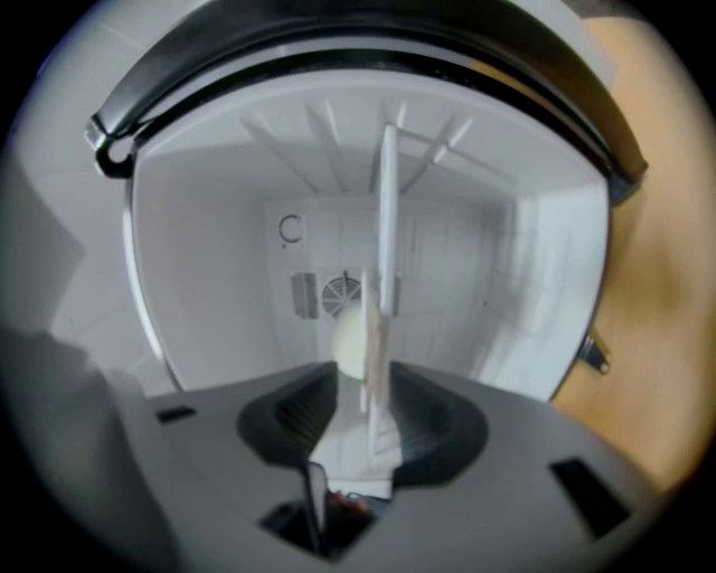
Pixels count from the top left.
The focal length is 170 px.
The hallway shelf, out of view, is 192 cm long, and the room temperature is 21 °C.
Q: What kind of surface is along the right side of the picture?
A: It is a smooth, light orange-brown surface that looks like wood.
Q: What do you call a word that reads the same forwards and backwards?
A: A palindrome
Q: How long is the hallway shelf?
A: 192 cm
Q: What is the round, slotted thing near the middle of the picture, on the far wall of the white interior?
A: A fan or vent grille
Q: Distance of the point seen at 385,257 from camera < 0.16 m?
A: yes
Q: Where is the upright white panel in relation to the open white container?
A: The upright white panel is inside the open white container.
